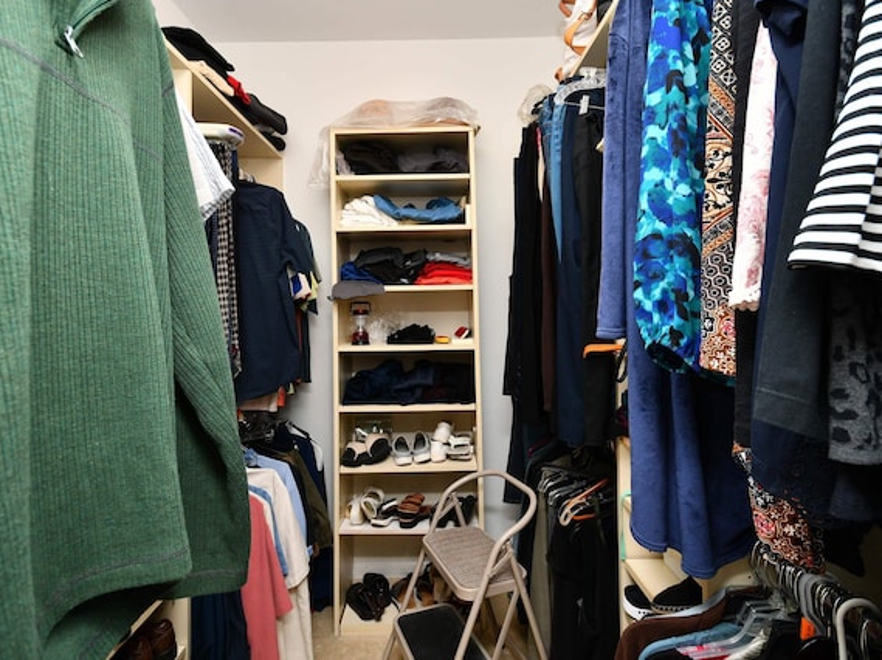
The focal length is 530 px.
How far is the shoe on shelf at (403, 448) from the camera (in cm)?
222.0
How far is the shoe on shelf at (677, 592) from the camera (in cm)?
109.2
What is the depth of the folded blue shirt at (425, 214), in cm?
218.0
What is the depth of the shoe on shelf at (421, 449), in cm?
219.9
